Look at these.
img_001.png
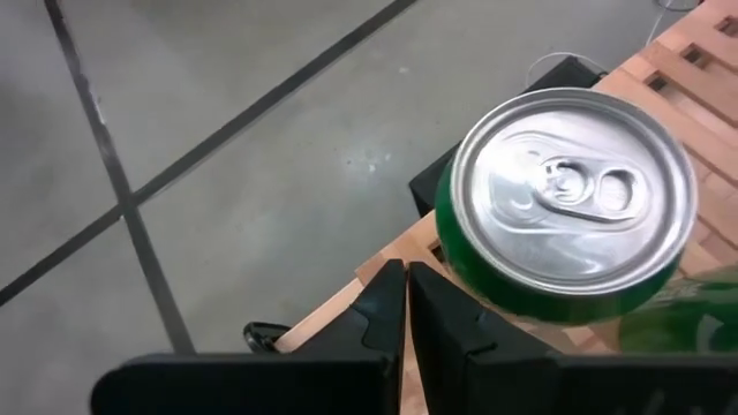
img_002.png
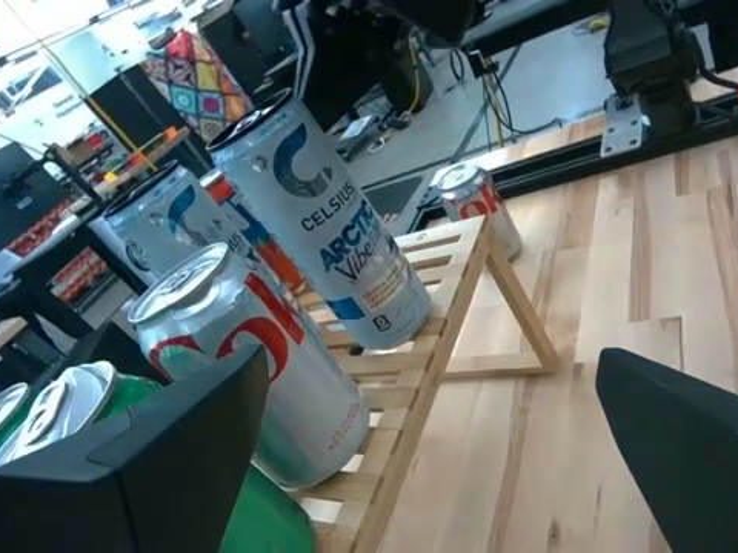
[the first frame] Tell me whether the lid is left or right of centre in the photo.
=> Right.
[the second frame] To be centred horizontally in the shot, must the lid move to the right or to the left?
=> Right.
